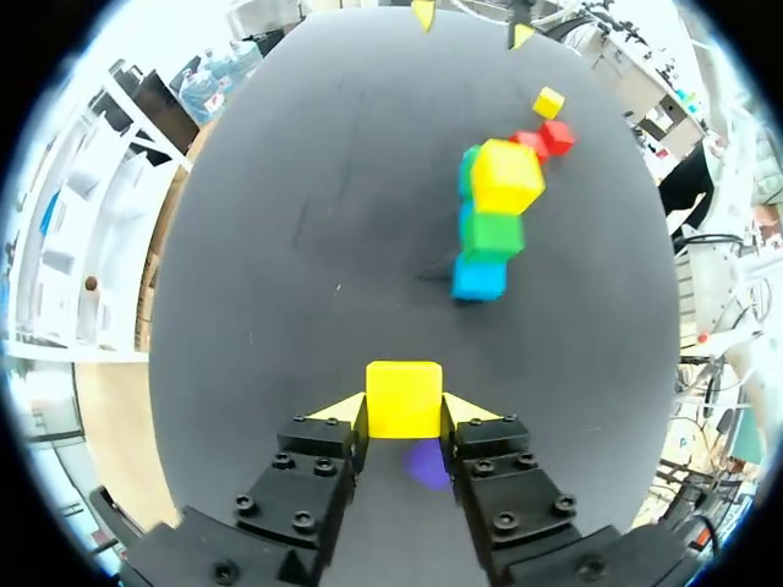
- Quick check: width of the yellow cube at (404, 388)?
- 33 mm
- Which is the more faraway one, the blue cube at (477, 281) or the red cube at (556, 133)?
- the red cube
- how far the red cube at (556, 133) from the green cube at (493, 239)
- 189 mm
